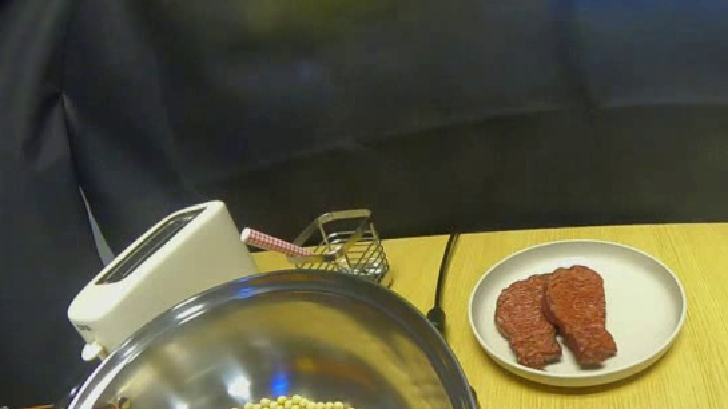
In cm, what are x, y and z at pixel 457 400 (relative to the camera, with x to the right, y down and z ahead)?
(2.8, 7.4, 12.8)

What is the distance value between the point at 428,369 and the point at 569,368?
227 mm

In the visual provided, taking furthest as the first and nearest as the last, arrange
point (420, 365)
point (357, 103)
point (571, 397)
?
point (357, 103) → point (571, 397) → point (420, 365)

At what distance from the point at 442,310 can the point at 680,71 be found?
0.44m

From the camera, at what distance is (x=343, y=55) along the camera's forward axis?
580 millimetres

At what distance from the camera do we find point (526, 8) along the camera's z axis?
46.8cm

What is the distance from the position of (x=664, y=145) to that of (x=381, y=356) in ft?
1.59

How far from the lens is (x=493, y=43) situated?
50.4 centimetres

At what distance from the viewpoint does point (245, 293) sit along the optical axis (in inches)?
9.97

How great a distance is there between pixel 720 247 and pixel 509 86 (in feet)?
1.18

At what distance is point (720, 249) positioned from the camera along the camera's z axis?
383mm

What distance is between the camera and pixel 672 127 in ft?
1.45

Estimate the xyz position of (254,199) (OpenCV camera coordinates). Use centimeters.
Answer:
(-18.1, -1.6, 69.4)

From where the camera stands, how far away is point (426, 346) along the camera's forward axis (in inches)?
6.26

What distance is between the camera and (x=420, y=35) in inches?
21.09

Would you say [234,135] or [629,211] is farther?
[234,135]

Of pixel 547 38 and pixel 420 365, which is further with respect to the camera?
pixel 547 38

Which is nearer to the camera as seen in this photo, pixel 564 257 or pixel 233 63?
pixel 564 257

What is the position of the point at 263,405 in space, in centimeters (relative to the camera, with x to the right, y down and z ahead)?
(-7.1, 13.0, 23.5)

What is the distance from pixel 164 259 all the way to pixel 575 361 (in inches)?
16.19

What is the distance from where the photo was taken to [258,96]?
2.075 ft

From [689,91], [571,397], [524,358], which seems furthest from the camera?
[689,91]

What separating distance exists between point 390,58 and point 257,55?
0.20 m
